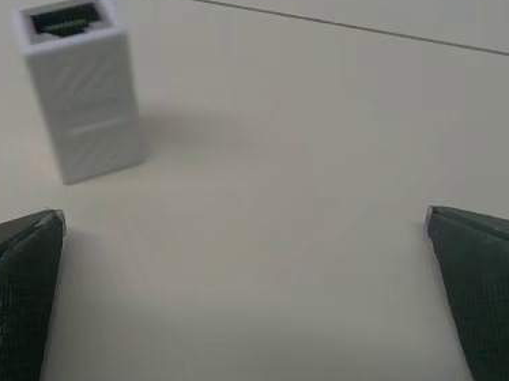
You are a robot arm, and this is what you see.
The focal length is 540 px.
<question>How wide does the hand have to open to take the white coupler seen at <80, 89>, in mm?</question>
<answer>Roughly 17 millimetres.</answer>
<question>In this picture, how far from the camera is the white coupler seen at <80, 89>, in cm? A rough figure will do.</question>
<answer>Roughly 10 centimetres.</answer>
